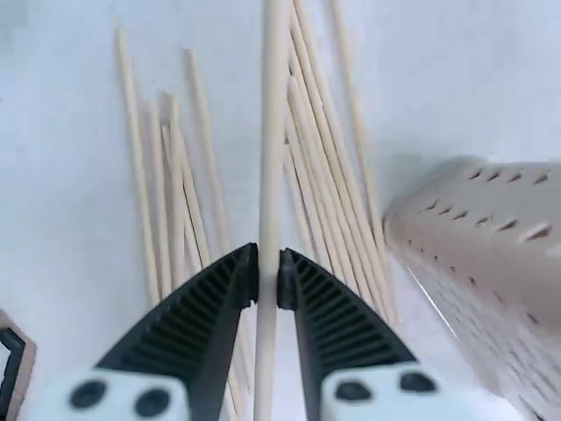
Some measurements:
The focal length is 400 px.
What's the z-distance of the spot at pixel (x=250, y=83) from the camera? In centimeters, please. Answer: about 22.7 cm
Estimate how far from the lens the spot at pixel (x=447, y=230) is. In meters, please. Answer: about 0.173 m
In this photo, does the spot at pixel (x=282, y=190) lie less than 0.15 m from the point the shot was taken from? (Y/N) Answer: N
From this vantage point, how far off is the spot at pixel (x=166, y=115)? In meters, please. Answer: about 0.227 m
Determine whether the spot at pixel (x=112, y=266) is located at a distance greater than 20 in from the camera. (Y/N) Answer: N
